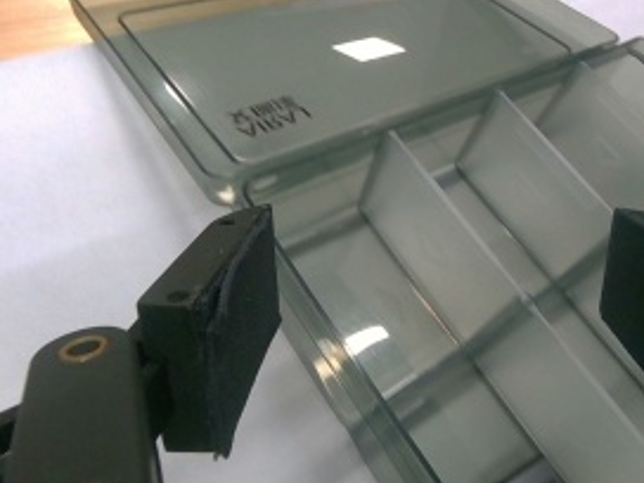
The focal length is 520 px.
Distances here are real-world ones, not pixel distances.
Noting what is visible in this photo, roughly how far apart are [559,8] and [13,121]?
0.886 ft

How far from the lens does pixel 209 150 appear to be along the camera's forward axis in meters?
0.166

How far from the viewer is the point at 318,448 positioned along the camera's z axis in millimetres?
143

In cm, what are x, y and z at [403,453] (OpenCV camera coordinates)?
(1.7, 4.5, 10.7)

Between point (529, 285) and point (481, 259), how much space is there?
0.056 m

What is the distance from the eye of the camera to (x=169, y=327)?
67 millimetres

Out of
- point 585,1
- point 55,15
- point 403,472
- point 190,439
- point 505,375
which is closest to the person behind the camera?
point 190,439

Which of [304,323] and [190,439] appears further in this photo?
[304,323]

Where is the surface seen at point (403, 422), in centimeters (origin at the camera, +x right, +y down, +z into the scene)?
(2.4, 5.3, 14.9)

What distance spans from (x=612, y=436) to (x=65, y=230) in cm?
16.4

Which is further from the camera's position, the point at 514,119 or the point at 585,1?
the point at 585,1

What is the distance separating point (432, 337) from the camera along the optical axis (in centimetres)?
16.4

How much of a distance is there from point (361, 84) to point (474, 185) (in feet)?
0.219

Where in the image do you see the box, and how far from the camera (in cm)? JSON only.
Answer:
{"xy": [479, 306], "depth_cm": 14.6}

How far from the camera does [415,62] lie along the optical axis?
23.4 cm

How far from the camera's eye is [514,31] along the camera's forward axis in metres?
0.259

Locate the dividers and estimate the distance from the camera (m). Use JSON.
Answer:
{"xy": [443, 271], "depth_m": 0.155}

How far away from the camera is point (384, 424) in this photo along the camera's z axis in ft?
0.361

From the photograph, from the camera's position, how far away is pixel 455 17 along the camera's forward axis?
257 millimetres
